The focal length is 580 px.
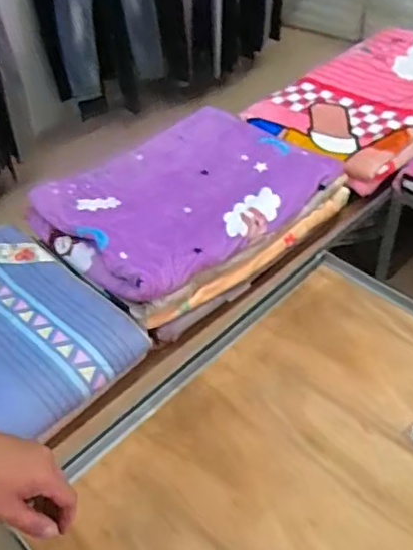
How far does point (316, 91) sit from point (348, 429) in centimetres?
104.1

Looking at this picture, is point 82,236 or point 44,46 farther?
point 44,46

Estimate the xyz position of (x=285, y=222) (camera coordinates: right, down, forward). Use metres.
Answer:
(0.183, -0.122, 1.338)

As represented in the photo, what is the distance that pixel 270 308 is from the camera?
4.452 ft

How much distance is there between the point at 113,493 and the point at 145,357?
28.9 centimetres

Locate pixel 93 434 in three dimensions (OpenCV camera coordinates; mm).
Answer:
(-218, 307, 1125)

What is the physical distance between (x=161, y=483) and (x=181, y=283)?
1.271ft

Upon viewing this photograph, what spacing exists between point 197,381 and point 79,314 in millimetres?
282

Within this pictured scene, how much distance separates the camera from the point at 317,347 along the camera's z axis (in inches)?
49.93

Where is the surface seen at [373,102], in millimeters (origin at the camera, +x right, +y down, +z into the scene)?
(499, -517, 1706)

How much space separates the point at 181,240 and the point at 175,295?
125 millimetres

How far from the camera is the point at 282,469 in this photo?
111.0 cm

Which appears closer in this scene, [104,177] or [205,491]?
[205,491]

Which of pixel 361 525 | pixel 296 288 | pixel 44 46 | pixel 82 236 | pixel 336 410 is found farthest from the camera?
pixel 44 46

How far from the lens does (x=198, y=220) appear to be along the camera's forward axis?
4.262 ft

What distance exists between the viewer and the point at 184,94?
2679 millimetres

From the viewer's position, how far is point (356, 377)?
3.961 feet

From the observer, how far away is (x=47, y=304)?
1.21 m

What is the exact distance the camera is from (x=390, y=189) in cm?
157.0

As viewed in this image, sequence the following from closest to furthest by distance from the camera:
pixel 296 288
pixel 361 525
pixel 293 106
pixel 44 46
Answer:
1. pixel 361 525
2. pixel 296 288
3. pixel 293 106
4. pixel 44 46

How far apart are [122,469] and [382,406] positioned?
0.52 meters

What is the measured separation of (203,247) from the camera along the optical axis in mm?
1238
